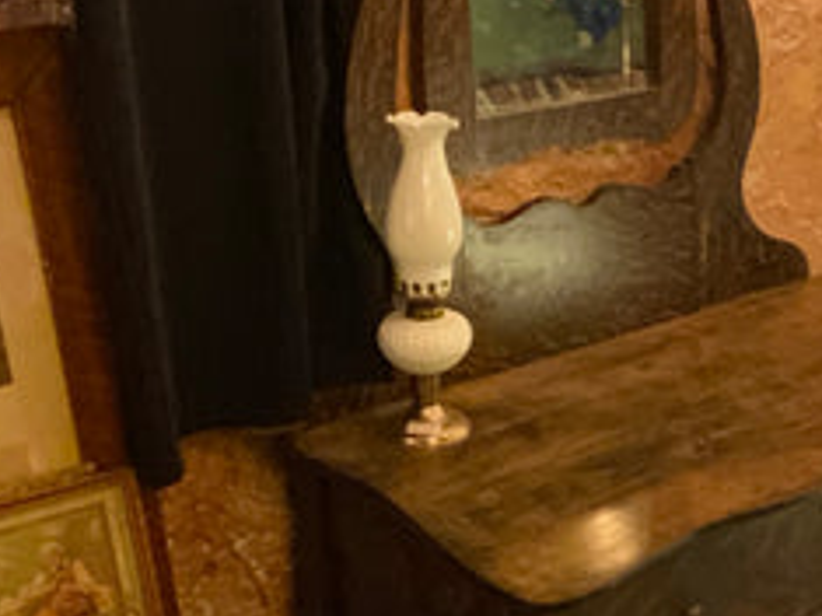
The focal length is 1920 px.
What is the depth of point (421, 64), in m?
1.960
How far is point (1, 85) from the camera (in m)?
1.700
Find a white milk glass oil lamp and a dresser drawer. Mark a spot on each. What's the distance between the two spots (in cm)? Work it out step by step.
White milk glass oil lamp: at (424, 274), depth ≈ 187.5 cm
Dresser drawer: at (781, 568), depth ≈ 188.8 cm
Offset in the image plane ≈ 45.2 cm
Depth offset = 188.8 − 187.5 = 1.3 cm
Straight-line distance = √(offset in the image plane² + depth offset²) = √(45.2² + 1.3²) = 45.2 cm
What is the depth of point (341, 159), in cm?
191.9
